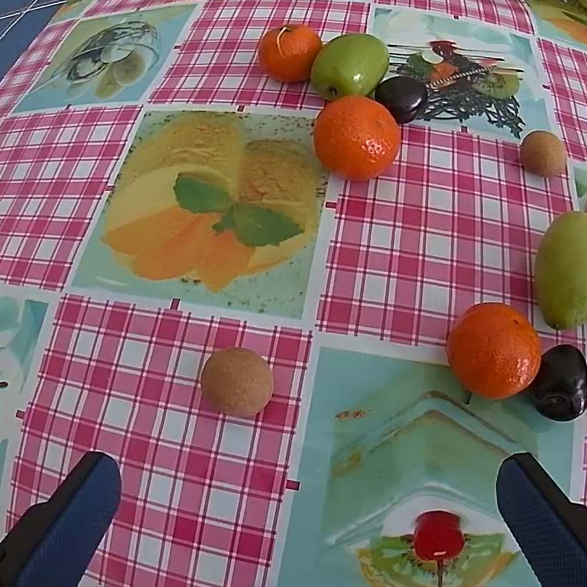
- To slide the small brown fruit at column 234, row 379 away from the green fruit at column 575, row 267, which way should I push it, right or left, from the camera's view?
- left
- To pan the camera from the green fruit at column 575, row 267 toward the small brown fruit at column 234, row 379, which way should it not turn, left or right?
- right
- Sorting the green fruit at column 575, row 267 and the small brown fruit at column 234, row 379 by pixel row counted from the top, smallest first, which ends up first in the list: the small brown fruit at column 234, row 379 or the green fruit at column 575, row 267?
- the green fruit
